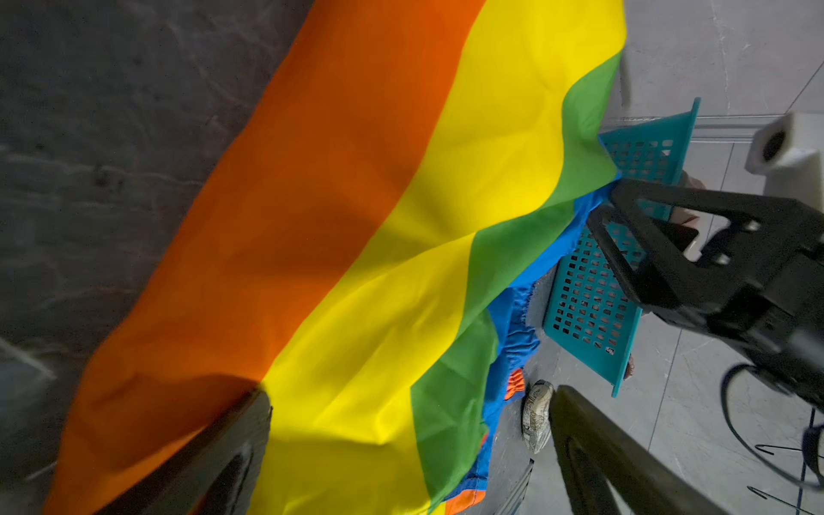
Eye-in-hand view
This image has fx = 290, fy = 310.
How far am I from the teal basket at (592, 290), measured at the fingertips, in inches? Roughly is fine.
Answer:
15 inches.
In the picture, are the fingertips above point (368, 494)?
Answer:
Yes.
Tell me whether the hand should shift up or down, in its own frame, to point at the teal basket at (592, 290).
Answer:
Down.
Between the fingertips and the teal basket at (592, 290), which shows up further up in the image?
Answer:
The teal basket at (592, 290).
